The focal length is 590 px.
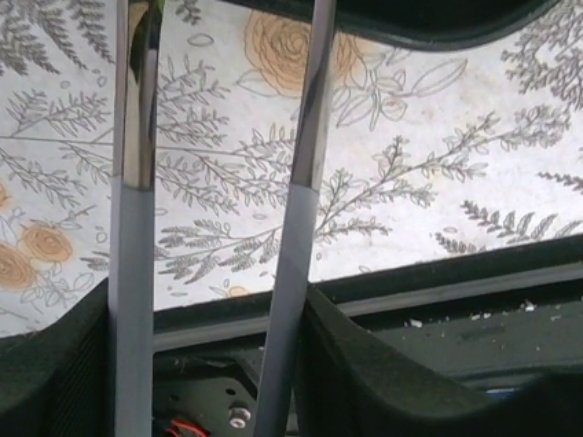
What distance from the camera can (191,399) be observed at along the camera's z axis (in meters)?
0.368

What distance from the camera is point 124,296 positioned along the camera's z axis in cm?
11.4

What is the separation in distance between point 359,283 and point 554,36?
13.6 centimetres

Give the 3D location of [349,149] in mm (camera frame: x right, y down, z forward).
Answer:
(22, -27, 232)

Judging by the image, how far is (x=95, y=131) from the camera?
243 millimetres

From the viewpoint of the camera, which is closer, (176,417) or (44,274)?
(44,274)

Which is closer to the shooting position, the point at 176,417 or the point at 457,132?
the point at 457,132

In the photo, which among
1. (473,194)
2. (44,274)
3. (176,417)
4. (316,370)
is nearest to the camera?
(316,370)

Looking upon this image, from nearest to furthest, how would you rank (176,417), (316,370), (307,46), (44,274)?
(316,370) < (307,46) < (44,274) < (176,417)

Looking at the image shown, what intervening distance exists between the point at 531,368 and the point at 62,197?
242 millimetres

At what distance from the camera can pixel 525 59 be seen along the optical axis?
0.658 feet

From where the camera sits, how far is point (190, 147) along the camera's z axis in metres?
0.242

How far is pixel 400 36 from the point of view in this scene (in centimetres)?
17.5

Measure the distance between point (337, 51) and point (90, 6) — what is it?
0.091m

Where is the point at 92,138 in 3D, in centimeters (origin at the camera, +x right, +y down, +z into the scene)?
(-8.6, -3.5, 24.6)

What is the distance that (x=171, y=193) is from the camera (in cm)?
26.1

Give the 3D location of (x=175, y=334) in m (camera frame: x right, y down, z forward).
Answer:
(-0.067, 0.066, 0.333)

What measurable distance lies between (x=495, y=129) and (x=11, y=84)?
19.0 centimetres

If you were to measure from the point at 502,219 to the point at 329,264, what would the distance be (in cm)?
7.6

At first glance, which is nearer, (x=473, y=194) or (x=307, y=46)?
(x=307, y=46)

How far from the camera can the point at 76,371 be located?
0.091 metres

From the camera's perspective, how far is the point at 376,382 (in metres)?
0.082

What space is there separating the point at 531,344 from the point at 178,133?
0.623ft
